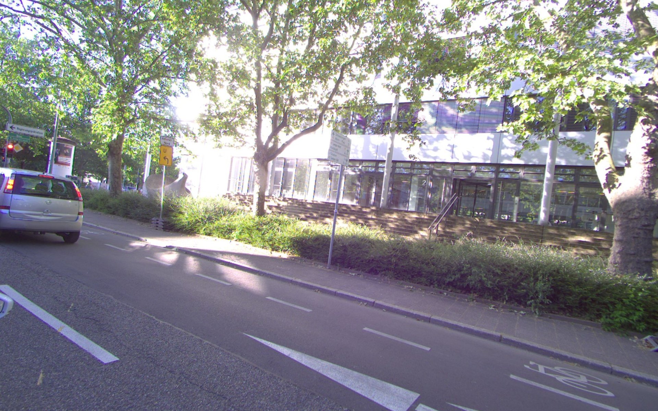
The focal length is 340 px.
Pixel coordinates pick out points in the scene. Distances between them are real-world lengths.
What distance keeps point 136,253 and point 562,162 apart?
1946cm

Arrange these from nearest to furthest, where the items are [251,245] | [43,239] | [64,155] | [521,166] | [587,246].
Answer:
[43,239] → [251,245] → [587,246] → [521,166] → [64,155]

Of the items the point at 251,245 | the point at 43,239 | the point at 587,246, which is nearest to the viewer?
the point at 43,239

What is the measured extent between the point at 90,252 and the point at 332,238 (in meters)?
5.77

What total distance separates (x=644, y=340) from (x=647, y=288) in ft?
3.12

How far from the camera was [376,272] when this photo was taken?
350 inches

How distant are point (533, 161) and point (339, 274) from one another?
14892 mm

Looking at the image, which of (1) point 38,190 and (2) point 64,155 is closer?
(1) point 38,190

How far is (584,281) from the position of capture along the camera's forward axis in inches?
259

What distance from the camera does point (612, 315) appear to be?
20.7 feet

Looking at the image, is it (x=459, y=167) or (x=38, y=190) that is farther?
(x=459, y=167)

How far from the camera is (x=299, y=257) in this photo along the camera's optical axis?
400 inches

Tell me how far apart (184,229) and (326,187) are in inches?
597

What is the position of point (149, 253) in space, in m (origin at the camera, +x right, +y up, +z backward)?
(-4.70, -0.98, -8.79)

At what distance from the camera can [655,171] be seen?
6591mm

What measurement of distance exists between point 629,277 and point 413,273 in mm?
4139

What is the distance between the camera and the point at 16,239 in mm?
8018

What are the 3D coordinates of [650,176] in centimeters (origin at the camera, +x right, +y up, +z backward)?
(624, 71, -659)

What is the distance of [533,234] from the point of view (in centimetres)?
1395

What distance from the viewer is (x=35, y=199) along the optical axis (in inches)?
294

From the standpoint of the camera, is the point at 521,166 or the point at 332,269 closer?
the point at 332,269

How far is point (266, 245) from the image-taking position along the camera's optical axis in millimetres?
10664

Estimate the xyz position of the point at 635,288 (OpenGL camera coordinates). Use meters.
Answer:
(5.62, -1.31, -6.23)
